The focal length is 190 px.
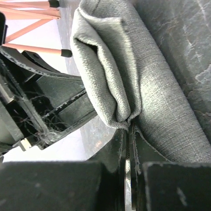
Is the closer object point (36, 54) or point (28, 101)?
point (28, 101)

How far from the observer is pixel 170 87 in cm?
11.2

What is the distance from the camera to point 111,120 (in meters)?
0.125

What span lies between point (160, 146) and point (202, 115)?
0.031 metres

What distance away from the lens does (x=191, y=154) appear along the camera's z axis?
9.9 cm

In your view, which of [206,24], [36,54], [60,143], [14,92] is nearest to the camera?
[206,24]

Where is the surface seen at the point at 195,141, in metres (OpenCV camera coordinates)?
(0.050, 0.020, 0.099)

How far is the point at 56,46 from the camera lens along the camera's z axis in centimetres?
70.8

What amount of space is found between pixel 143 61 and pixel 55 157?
65.3 cm

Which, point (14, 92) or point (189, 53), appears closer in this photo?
point (189, 53)

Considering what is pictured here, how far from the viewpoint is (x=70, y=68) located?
1.844 feet

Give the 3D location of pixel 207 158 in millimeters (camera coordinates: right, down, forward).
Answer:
(55, 29, 95)

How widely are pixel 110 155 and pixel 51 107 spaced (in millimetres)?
119

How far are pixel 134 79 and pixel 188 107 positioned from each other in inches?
1.52

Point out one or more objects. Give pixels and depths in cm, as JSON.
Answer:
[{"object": "cloth", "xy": [121, 88], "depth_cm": 12.2}]

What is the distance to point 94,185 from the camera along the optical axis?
0.033 metres

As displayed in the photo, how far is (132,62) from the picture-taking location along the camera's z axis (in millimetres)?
124

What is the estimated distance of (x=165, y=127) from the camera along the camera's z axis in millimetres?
111
